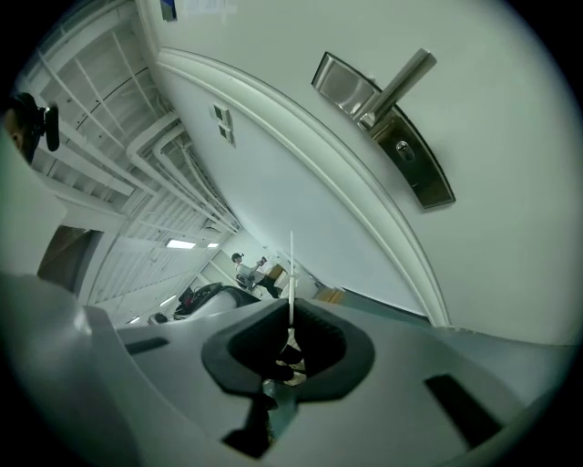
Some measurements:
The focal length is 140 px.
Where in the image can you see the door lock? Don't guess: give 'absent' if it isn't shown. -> (387,133)
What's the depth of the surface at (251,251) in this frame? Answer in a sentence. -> It's roughly 4.6 meters from the lens.
